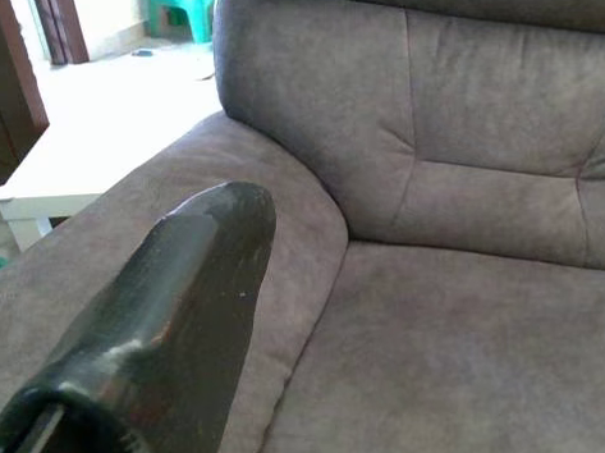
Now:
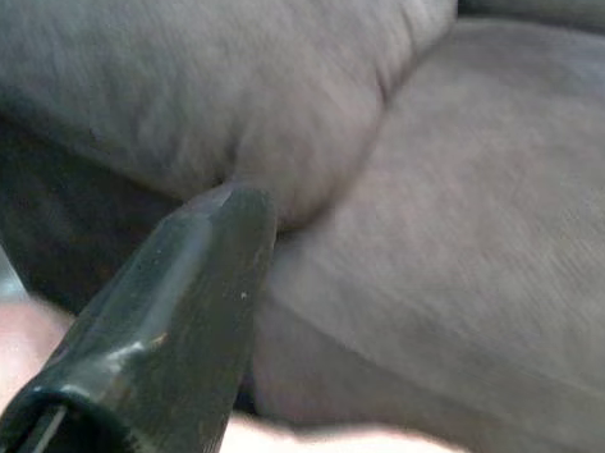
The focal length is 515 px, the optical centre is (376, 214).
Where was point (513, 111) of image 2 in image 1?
[364, 445]
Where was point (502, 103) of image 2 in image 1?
[356, 432]
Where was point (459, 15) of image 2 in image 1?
[351, 247]
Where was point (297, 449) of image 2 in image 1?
out of view
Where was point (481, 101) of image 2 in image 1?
[340, 433]
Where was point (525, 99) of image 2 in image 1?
[376, 423]
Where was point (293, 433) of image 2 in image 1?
out of view
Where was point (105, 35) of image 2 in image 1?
out of view
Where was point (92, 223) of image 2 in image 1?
out of view
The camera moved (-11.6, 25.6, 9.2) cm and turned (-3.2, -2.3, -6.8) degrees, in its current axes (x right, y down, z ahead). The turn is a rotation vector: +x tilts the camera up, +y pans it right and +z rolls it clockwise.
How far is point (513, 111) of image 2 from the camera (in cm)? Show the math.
Match in image 1: (364, 445)
Lens distortion: small
Without the rotation = (364, 445) rotated by (3.2, 2.3, 6.8) degrees = (360, 409)
Parallax in y = 409 - 111 = 298 px
Pixels from centre = 409 - 214 = 195 px
Depth = (focal length * move down - pixels from centre * move ahead) / parallax = (515 * 25.6 - 195 * 9.2) / 298 = (13184 - 1794) / 298 = 11390 / 298 = 38.2 cm
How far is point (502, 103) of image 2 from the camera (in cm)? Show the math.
Match in image 1: (356, 432)
Lens distortion: small
Without the rotation = (356, 432) rotated by (3.2, 2.3, 6.8) degrees = (353, 396)
Parallax in y = 396 - 103 = 293 px
Pixels from centre = 396 - 214 = 182 px
Depth = (focal length * move down - pixels from centre * move ahead) / parallax = (515 * 25.6 - 182 * 9.2) / 293 = (13184 - 1674.4) / 293 = 11509.6 / 293 = 39.3 cm
